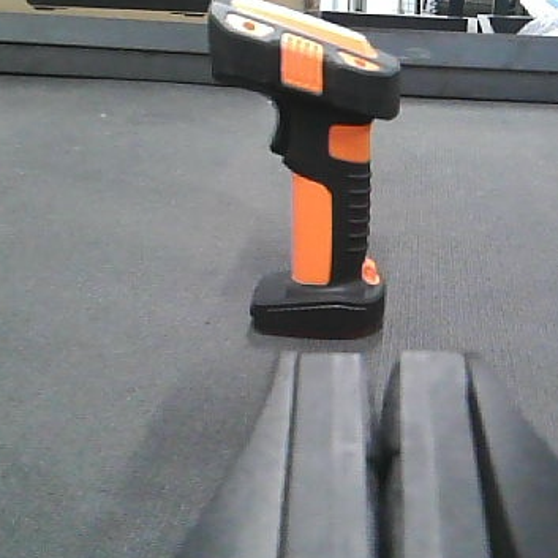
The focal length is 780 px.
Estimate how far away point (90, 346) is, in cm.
43.0
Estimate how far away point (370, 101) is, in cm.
39.9
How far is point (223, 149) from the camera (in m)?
0.764
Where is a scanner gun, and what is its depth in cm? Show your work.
Location: (313, 168)
Opposite edges: (304, 13), (304, 337)
Span in pixels = 337 - 13 = 324 px
True span ≈ 18.0 cm
Depth = focal length * true span / span in pixels = 780 * 18.0 / 324 = 43.3 cm
